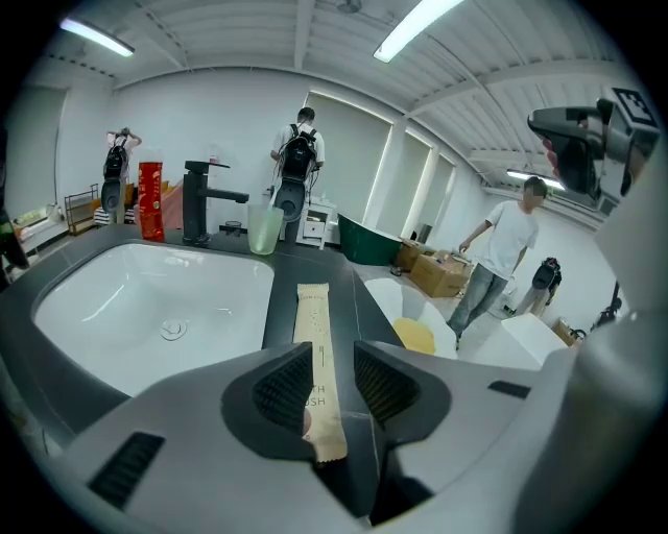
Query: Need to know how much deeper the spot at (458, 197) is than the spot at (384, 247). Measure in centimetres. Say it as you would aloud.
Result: fifty-two centimetres
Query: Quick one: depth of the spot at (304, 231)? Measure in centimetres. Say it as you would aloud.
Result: two hundred twenty centimetres
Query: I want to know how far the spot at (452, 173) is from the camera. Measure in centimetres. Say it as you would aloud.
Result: two hundred ninety-one centimetres
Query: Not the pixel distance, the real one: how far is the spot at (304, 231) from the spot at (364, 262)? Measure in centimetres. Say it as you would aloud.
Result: one hundred ten centimetres
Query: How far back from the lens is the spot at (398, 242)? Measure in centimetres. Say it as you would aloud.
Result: two hundred sixty centimetres
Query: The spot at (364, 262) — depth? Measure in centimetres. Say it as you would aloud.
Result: two hundred sixty centimetres
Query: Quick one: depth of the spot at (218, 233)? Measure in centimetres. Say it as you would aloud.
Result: two hundred twenty-four centimetres
